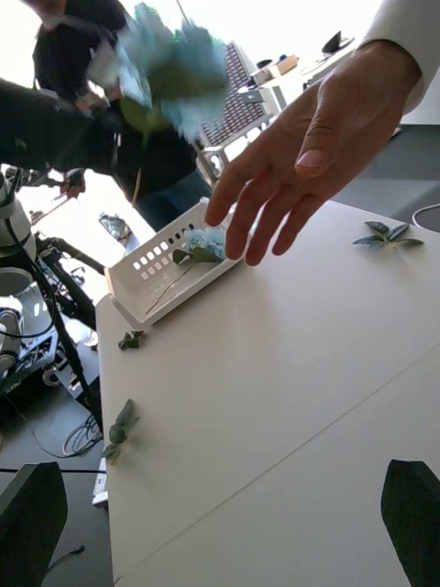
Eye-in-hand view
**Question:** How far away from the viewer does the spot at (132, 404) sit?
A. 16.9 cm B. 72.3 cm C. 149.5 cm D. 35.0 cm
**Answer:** B

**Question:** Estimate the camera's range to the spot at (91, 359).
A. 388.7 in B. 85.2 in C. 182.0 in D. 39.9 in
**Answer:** B

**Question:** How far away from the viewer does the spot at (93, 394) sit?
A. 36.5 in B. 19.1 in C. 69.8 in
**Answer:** C

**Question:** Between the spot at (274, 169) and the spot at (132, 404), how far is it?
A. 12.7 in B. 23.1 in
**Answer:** B

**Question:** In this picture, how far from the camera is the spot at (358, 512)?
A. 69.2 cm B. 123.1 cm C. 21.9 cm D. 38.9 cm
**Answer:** D

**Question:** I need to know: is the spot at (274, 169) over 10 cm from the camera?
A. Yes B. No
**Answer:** A

